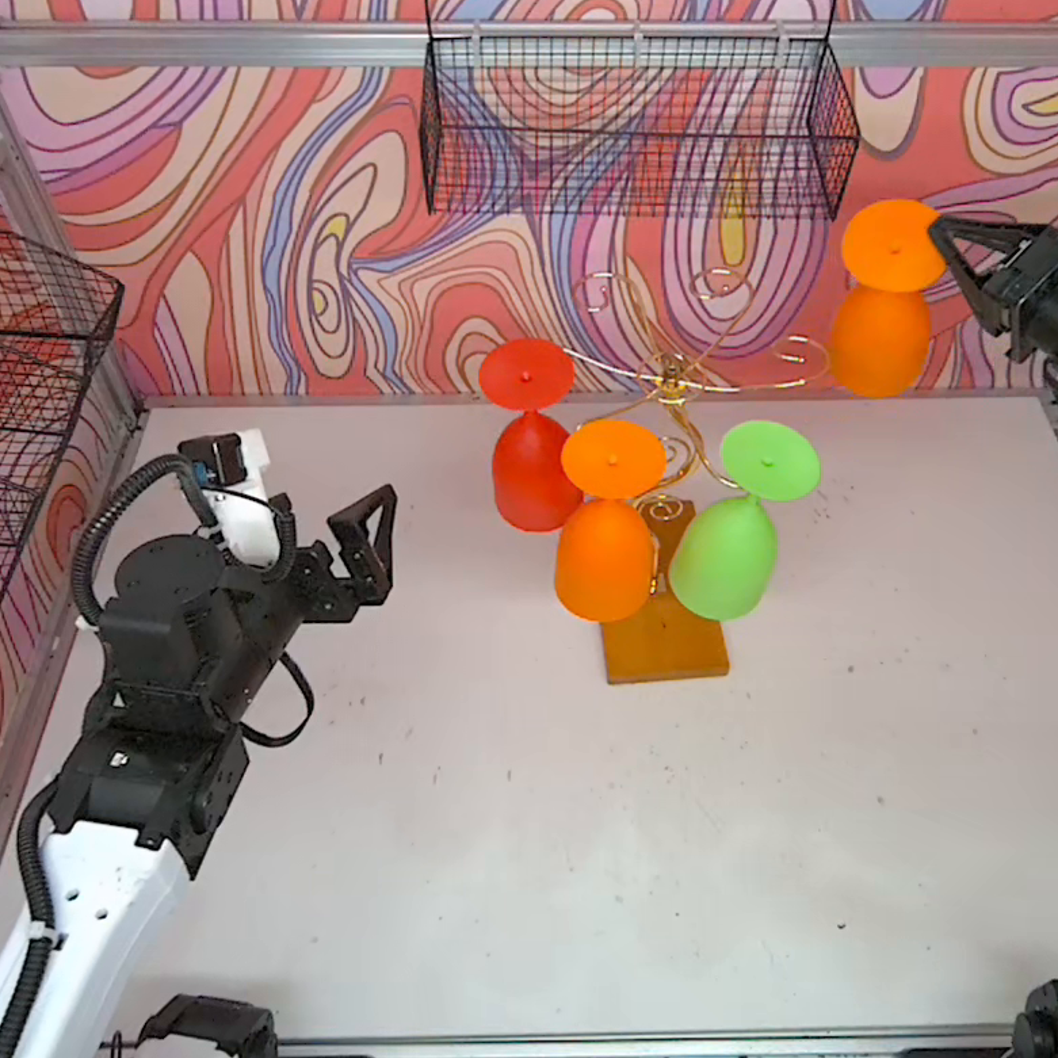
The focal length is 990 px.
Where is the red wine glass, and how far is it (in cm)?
(534, 375), 78.6 cm
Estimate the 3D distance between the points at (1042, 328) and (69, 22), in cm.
88.2
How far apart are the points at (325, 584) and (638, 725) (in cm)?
42.7
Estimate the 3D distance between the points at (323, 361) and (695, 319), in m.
0.463
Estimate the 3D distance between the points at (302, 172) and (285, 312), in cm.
19.1
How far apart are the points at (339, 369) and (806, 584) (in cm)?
62.5
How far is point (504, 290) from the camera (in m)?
1.174
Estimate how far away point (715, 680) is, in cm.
98.7
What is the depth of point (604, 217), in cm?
110.4
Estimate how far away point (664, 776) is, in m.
0.922
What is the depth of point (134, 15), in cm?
92.3
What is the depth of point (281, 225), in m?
1.098
